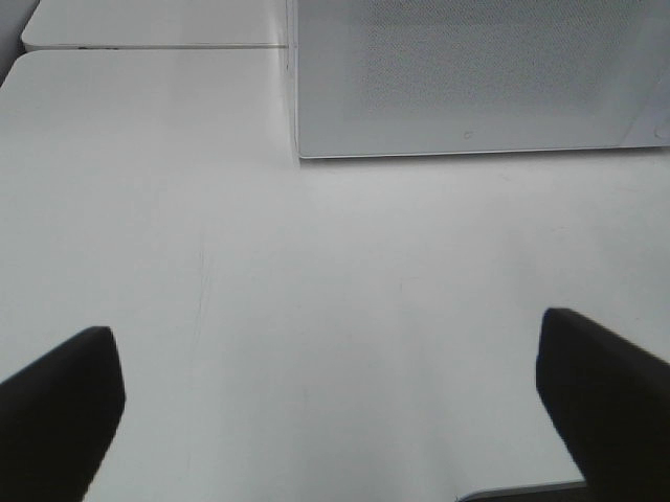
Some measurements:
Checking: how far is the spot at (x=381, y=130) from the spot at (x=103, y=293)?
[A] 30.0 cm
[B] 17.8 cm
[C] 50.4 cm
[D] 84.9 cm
A
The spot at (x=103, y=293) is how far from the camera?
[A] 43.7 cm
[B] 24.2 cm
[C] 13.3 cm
A
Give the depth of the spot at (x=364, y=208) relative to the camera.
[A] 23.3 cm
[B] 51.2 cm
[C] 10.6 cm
B
